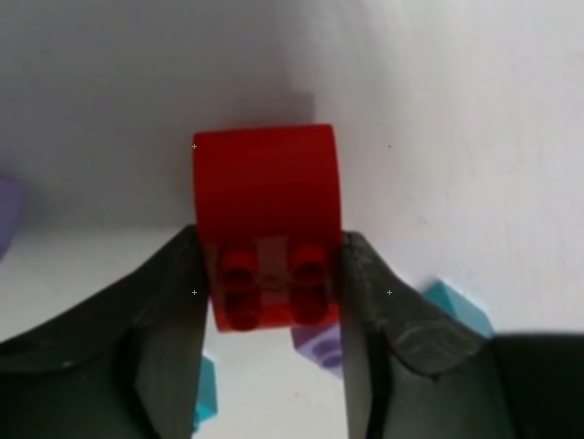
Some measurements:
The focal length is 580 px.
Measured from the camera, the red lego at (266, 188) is 5.0 in away.
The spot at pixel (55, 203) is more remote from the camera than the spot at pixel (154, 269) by 1.3 in.
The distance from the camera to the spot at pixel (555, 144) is 6.3 in.
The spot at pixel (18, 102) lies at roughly 4.9 in from the camera.
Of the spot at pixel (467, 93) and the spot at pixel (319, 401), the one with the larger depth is the spot at pixel (319, 401).
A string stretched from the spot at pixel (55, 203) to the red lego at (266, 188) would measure 2.2 in.
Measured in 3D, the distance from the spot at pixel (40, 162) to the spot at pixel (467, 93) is 4.1 in.
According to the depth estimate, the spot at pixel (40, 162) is 5.3 in from the camera.
